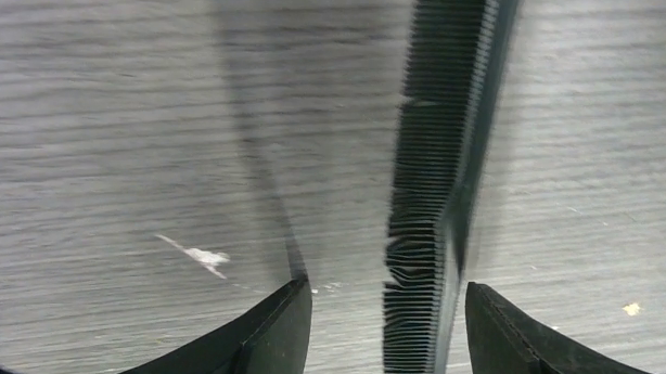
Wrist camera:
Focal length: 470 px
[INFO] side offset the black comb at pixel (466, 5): right 0.02 m
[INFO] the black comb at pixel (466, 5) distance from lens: 0.10 m
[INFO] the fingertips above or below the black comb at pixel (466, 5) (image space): below
